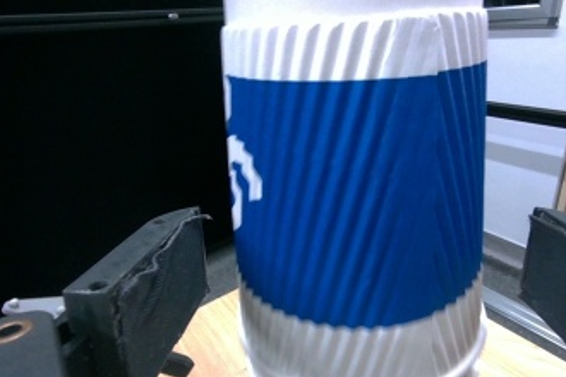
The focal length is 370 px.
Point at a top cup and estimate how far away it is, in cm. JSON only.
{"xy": [355, 201], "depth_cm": 7.4}
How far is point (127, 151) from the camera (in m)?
1.194
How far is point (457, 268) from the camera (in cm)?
8.6
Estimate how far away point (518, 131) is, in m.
1.399
